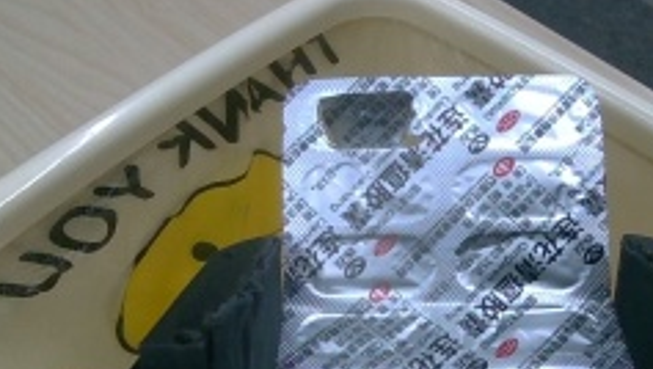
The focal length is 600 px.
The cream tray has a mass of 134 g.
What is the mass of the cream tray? The cream tray has a mass of 134 g.
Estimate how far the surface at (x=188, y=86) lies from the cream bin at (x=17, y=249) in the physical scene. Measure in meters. The cream bin at (x=17, y=249) and the surface at (x=188, y=86) sit about 0.054 meters from each other.
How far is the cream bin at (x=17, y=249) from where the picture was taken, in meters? The cream bin at (x=17, y=249) is at a depth of 0.140 meters.
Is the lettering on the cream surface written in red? No, that lettering is black.
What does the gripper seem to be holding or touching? A silver foil blister pack
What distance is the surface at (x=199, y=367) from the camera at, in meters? In this image, the depth of the surface at (x=199, y=367) is roughly 0.063 meters.
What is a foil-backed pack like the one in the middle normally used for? It is normally used to hold individual capsules or pills sealed until someone takes them.
